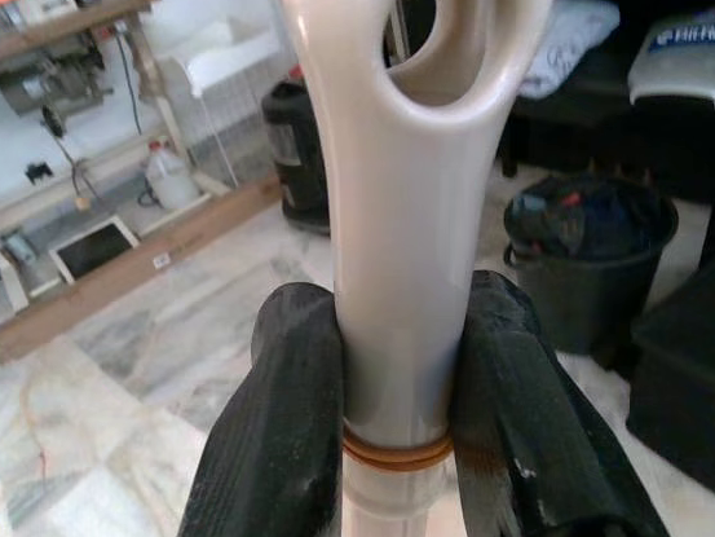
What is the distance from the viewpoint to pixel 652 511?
0.062 m

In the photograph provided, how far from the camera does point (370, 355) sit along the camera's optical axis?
81mm

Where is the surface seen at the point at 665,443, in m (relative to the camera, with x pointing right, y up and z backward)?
(0.497, -0.282, -0.840)

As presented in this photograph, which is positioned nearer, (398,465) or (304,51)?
(304,51)

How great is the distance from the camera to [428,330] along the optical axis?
3.03 inches

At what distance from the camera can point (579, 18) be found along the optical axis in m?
0.981

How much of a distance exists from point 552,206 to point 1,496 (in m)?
1.256

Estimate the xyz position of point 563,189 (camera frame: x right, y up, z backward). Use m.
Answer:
(0.388, 0.149, -0.993)

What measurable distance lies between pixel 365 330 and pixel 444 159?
2.9cm

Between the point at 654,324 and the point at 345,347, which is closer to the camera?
the point at 345,347

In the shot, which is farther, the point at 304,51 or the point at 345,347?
the point at 345,347

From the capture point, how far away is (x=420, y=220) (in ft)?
0.219

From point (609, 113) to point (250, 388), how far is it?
3.351ft

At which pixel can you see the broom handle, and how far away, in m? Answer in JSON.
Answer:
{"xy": [401, 294], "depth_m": 0.073}

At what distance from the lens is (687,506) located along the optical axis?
0.805m

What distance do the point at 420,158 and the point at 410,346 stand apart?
0.029 metres

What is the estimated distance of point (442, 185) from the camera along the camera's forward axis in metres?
0.065

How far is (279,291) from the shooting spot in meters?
0.093
